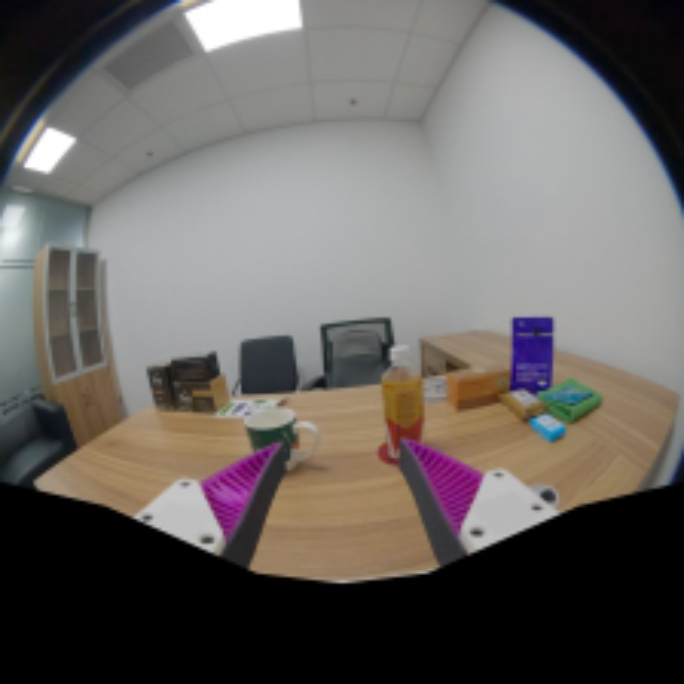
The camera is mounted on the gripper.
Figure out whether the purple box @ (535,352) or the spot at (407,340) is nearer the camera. the purple box @ (535,352)
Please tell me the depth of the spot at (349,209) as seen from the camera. 1733 mm
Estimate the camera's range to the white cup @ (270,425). 393 mm
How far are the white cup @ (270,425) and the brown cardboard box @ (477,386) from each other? 442 mm
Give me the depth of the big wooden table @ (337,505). 310 mm
